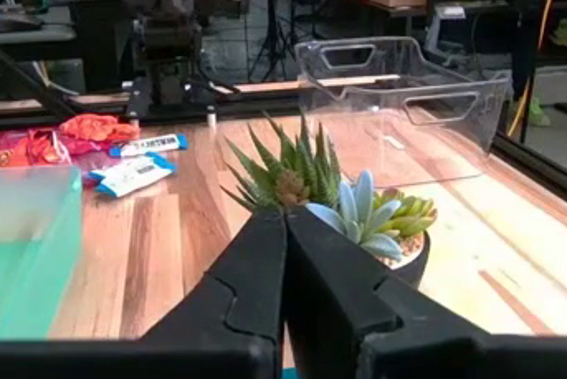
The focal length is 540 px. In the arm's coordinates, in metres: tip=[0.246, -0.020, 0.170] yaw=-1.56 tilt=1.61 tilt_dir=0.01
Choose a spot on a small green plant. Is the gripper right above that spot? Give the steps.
Small green plant: pixel (295, 179)
Where the gripper would land: below the image
Offset right in the image ≈ 0.023 m
Offset up in the image ≈ 0.214 m
Image right, in the arm's axes = (cos(yaw), sin(yaw)) = (cos(-1.56), sin(-1.56)) = (0.011, -1.000)
Image up, in the arm's axes = (-sin(yaw), cos(yaw)) = (1.000, 0.011)
Move = offset right · image right + offset up · image up = 0.023 · (0.011, -1.000) + 0.214 · (1.000, 0.011) = (0.214, -0.021) m
Goal = tip + move = (0.246, -0.020) + (0.214, -0.021) = (0.460, -0.041) m
Length of the move = √(0.214² + (-0.021)²) = 0.215 m
Lined up (within 0.02 m)? 0.215 ≥ 0.02, so no
